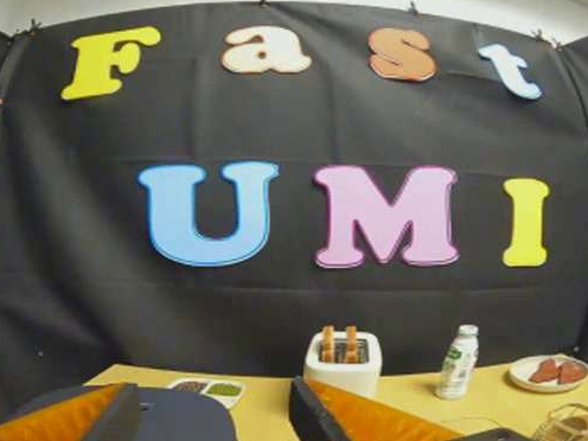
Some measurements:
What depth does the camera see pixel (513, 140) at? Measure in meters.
0.89
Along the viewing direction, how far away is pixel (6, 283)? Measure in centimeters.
83
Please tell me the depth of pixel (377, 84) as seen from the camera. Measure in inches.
37
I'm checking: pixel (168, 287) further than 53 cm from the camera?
Yes
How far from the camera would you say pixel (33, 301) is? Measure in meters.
0.84
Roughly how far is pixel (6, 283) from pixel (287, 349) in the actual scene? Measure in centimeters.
81
